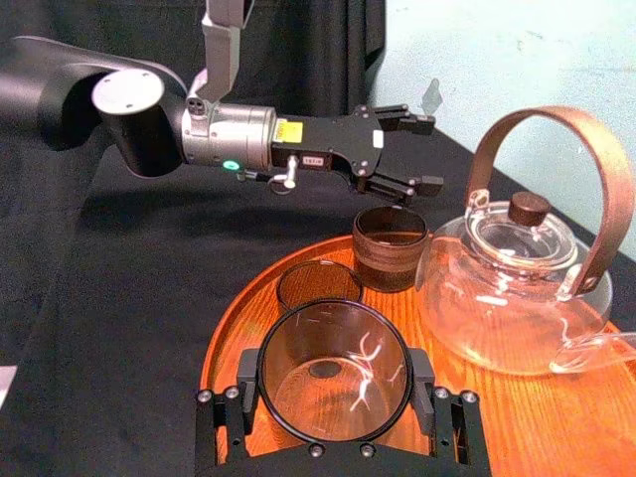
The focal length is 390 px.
Of pixel (464, 363) and pixel (274, 59), which has the smaller depth? Answer in JSON.
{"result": "pixel (464, 363)"}

i need the depth for pixel (500, 312)
Use inches. Answer in JSON.
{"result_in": 11}

Which of the two, pixel (223, 262) or pixel (433, 311), is further from the camera? Answer in JSON.
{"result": "pixel (223, 262)"}

Let me know whether pixel (384, 99) is farther from the camera than 20 inches. Answer in JSON.
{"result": true}

Estimate how far from the lens pixel (272, 199) is. Use inches. Answer in JSON.
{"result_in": 21}

Tell me the distance between pixel (223, 262) and pixel (274, 59). Use inches. Answer in JSON.
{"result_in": 26}

